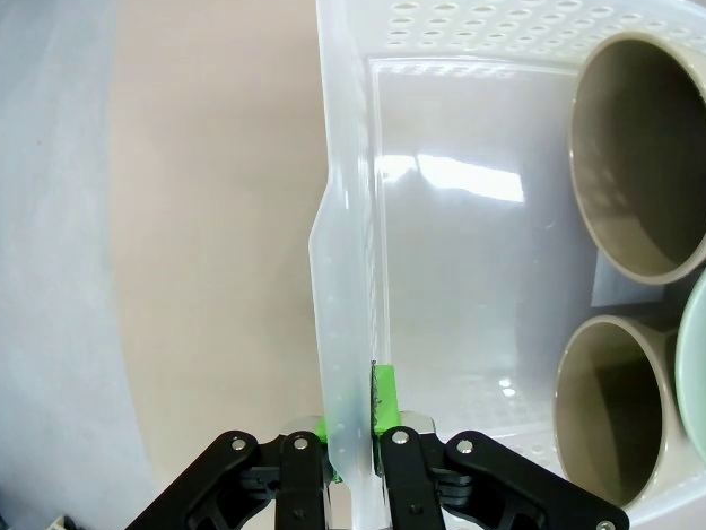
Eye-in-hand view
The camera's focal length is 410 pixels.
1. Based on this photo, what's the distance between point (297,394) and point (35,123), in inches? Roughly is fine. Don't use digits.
forty-three inches
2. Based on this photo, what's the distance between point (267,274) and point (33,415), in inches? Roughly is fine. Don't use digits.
sixty inches
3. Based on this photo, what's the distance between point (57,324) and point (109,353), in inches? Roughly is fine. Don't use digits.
nine inches
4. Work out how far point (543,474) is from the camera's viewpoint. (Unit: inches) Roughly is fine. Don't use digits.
three inches
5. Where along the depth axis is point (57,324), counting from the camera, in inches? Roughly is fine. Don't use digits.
thirty-seven inches
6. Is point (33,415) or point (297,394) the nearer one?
point (297,394)
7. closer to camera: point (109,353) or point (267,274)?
point (267,274)
